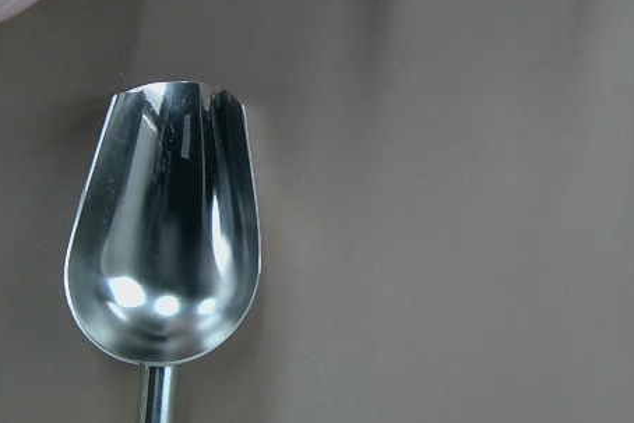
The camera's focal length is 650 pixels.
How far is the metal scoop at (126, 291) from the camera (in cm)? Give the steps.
Real span ~ 8.9 cm
Edges: (64, 276), (242, 320)
Span in the image = sqrt((242 - 64)**2 + (320 - 276)**2) = 183 px
Depth = focal length * real span / span in the image = 650 * 8.9 / 183 = 31.6 cm
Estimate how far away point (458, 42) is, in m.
0.350
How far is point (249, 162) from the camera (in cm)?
34.2
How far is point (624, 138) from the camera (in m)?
0.354
